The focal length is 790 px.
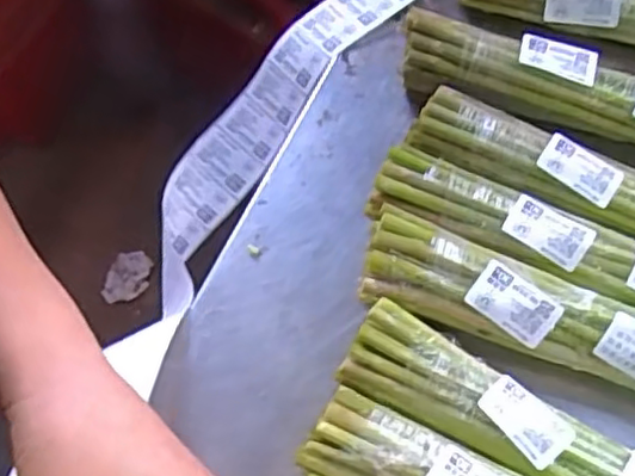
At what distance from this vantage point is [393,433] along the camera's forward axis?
0.417m

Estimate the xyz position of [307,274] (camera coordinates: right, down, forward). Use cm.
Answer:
(-0.6, 2.4, 50.5)

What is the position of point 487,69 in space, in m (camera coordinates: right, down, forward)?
(0.110, -0.109, 0.507)

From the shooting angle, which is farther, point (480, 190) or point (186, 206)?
point (186, 206)

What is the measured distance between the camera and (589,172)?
1.558ft

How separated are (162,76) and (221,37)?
0.202m

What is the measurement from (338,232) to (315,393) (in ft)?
0.338

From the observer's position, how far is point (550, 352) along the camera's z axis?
1.472 feet

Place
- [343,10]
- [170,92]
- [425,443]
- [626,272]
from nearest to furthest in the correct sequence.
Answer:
[425,443]
[626,272]
[343,10]
[170,92]

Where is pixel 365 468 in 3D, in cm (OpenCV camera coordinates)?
(2.5, 12.1, 41.2)

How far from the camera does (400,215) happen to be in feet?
1.532

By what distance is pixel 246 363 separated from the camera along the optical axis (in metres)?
0.482

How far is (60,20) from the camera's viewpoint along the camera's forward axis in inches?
56.14

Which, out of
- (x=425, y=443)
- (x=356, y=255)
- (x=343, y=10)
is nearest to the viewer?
(x=425, y=443)

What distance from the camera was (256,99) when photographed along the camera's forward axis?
2.018 feet

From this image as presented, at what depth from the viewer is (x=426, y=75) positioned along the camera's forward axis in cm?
52.5

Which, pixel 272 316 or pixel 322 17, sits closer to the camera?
pixel 272 316

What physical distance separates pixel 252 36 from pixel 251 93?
0.653 m

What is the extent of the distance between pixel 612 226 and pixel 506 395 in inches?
5.14

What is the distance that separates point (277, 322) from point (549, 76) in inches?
9.17

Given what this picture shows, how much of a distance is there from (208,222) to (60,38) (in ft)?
3.251

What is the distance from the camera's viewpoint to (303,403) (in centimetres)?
47.4

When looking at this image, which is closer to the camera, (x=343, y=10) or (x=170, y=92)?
(x=343, y=10)
